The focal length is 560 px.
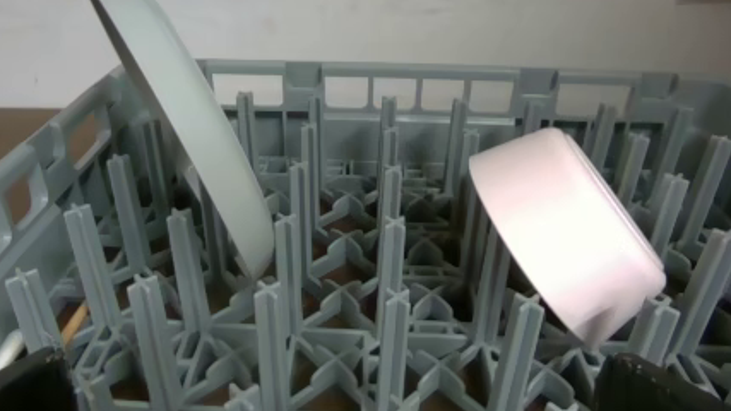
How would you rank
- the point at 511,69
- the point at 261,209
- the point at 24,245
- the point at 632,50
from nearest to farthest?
the point at 261,209, the point at 24,245, the point at 511,69, the point at 632,50

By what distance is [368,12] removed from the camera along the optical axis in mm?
566

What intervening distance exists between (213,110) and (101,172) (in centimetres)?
21.2

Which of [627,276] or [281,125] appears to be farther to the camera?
[281,125]

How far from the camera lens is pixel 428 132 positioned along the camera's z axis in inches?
18.32

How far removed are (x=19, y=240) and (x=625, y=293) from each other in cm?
32.1

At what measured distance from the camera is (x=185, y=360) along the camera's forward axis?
29.5 cm

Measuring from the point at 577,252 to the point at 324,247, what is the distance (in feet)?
0.608

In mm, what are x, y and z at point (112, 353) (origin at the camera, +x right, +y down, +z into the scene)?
(-138, 81, 300)

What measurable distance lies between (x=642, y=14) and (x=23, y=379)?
640 millimetres

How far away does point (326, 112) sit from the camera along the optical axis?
0.469m

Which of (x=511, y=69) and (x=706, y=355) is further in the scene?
(x=511, y=69)

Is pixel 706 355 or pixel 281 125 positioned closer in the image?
pixel 706 355

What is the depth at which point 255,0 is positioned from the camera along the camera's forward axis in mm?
555

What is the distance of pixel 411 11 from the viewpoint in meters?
0.566

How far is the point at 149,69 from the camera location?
212 mm

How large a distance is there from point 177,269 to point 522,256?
175 mm

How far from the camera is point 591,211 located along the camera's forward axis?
0.867 feet

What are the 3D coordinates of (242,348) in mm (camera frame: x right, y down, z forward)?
(-66, 76, 296)

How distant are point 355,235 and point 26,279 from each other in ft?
0.693

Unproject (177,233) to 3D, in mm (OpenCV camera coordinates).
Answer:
(-96, 14, 279)

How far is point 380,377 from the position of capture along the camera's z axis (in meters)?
0.247

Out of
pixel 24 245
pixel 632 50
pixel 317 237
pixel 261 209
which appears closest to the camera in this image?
pixel 261 209
